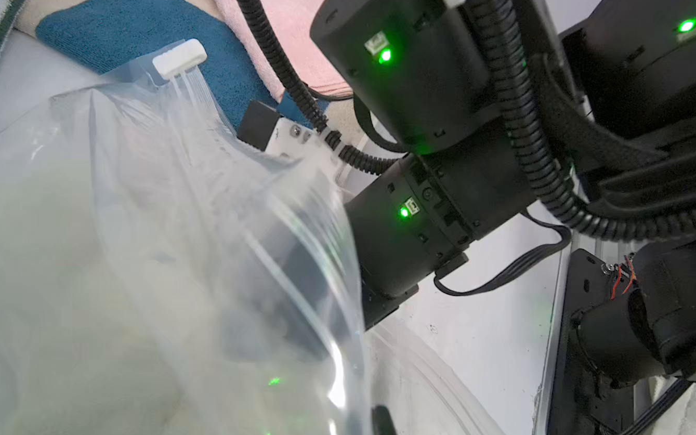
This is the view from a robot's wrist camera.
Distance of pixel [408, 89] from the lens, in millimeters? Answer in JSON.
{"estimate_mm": 115}
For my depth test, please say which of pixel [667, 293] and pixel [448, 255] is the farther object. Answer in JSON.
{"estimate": "pixel [667, 293]"}
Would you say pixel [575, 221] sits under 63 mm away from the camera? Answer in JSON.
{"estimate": false}
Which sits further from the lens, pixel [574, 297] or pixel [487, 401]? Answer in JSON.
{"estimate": "pixel [574, 297]"}
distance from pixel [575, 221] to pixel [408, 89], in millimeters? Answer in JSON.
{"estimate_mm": 73}
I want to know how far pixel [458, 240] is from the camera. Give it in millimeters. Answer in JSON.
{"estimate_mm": 153}
